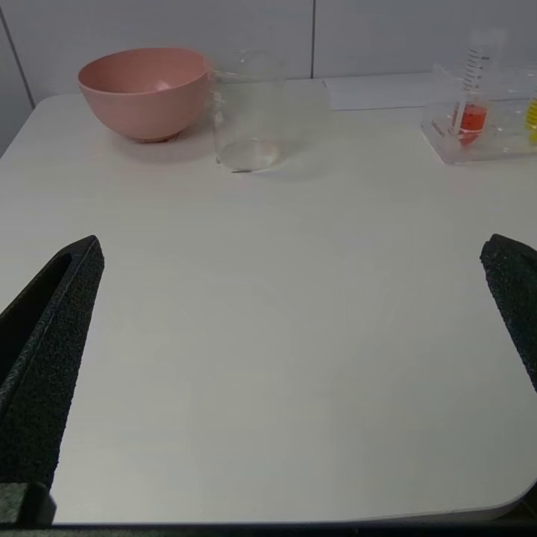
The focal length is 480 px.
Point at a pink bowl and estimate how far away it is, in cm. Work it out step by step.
Position in the image: (158, 105)
Edge pixels: (83, 94), (207, 94)
Size in pixels = 207 - 83 = 124 px
Actual size: about 12.9 cm
Distance from the camera = focal length * actual size / size in pixels = 480 * 12.9 / 124 = 49.9 cm
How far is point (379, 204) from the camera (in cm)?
44.4
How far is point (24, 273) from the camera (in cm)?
40.1
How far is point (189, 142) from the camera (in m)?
0.55
